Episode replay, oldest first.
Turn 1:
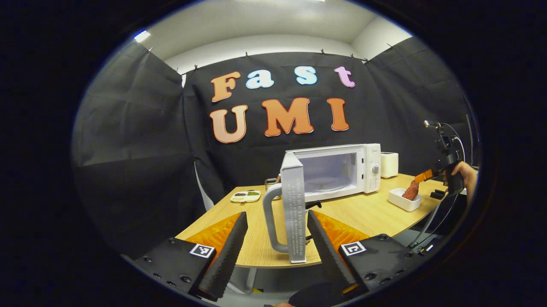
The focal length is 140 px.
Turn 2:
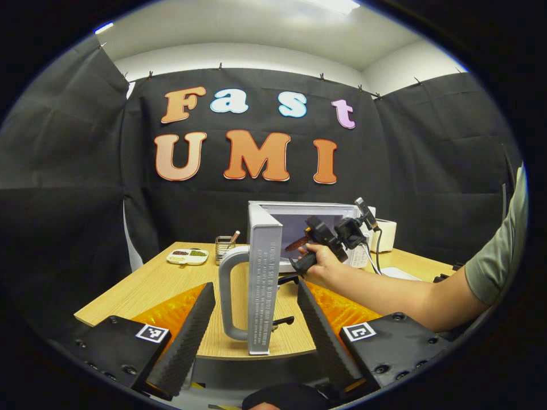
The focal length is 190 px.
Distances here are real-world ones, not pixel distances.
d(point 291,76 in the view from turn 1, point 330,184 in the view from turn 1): 100.4 cm
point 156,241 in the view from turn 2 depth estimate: 92.8 cm
